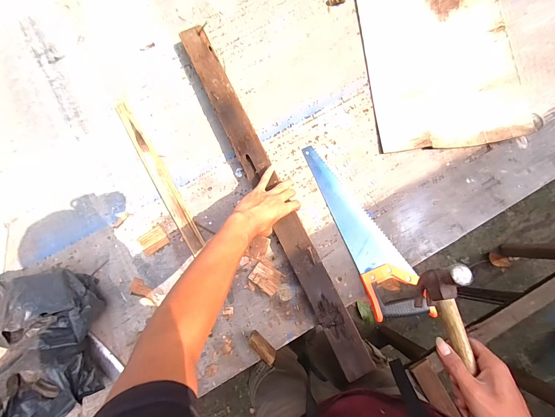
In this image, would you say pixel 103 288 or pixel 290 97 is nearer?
pixel 103 288

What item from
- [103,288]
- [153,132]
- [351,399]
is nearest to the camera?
[351,399]

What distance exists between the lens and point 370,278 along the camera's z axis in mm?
592

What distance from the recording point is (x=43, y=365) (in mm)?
492

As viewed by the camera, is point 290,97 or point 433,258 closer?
point 290,97

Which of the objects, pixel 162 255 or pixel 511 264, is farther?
pixel 511 264

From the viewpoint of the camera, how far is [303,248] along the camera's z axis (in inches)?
22.55

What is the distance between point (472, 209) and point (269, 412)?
60.4cm

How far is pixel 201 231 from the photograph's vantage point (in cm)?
62.1

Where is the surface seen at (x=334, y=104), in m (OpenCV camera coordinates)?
(0.137, -0.249, 0.674)

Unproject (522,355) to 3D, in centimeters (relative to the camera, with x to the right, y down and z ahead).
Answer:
(104.4, 62.4, 119.7)

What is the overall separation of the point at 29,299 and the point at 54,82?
1.735 feet

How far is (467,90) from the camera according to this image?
67.7 centimetres

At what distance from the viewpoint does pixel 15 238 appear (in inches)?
24.56

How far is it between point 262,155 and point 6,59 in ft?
2.28

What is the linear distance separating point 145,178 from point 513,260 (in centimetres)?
153.9

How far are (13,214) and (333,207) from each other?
719 mm

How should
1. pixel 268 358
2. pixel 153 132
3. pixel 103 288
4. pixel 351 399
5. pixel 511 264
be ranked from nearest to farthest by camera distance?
pixel 351 399 < pixel 268 358 < pixel 103 288 < pixel 153 132 < pixel 511 264

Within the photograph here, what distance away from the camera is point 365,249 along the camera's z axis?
611 mm

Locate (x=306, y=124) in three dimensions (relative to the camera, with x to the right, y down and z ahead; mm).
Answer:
(70, -200, 668)

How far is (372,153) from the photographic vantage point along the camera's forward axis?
65.2 cm

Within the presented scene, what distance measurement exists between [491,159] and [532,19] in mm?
393

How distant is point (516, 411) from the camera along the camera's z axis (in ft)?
1.09
